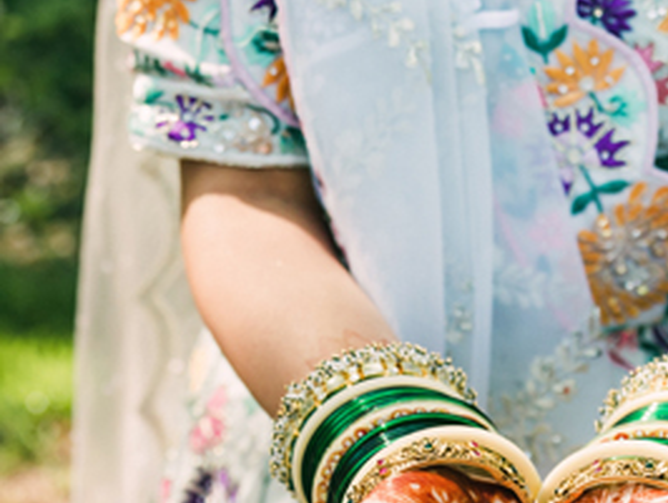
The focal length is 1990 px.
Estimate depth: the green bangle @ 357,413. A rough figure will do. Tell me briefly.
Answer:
The distance between the lens and the green bangle @ 357,413 is 68 cm.
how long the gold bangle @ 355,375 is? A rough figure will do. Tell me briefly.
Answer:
The estimate for the length of the gold bangle @ 355,375 is 6 cm.
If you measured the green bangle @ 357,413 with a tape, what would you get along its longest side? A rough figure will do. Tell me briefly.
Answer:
The length of the green bangle @ 357,413 is about 6 cm.
